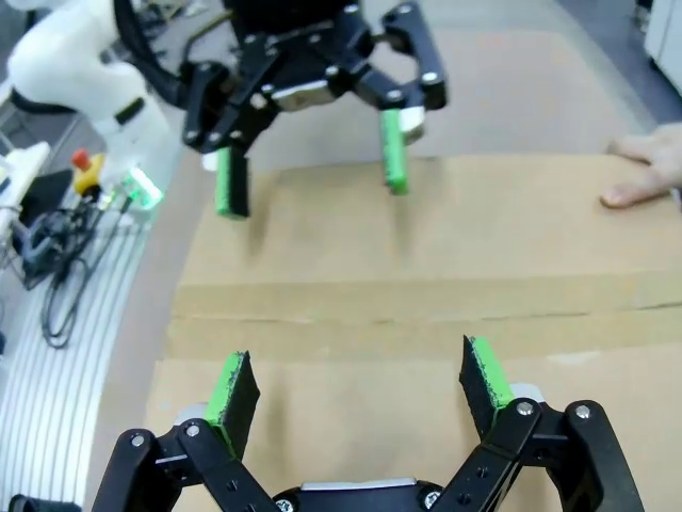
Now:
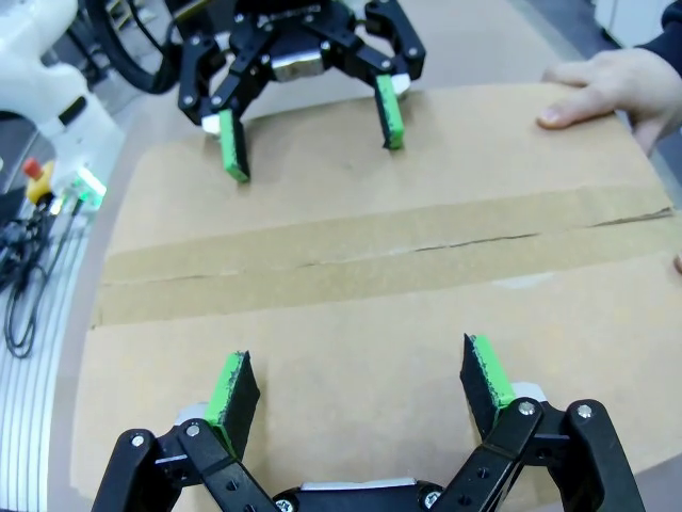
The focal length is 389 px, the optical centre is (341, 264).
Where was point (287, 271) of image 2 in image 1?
[365, 330]
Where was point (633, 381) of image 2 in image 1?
[652, 454]
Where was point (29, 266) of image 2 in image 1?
[71, 257]
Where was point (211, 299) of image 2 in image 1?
[290, 348]
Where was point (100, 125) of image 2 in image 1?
[156, 127]
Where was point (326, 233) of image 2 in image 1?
[403, 296]
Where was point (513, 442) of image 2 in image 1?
on the gripper
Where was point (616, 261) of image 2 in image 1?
[654, 346]
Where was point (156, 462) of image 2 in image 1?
on the gripper
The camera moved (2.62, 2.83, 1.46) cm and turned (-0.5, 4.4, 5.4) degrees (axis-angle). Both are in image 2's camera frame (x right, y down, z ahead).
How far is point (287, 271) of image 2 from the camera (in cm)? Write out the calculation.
In image 1: (365, 330)
Lens distortion: small
With the camera's turn undone = (365, 330) rotated by (0.5, -4.4, -5.4) degrees = (341, 325)
Parallax in x = 341 - 287 = 54 px
Pixels from centre = 341 - 341 = 0 px
Depth = (focal length * move right - pixels from centre * move ahead) / parallax = (389 * 2.62 - 0 * 1.46) / 54 = (1019.18 - 0) / 54 = 1019.18 / 54 = 18.9 cm
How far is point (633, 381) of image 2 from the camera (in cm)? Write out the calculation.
In image 1: (652, 454)
Lens distortion: too large to triangulate
Depth: about 12.7 cm
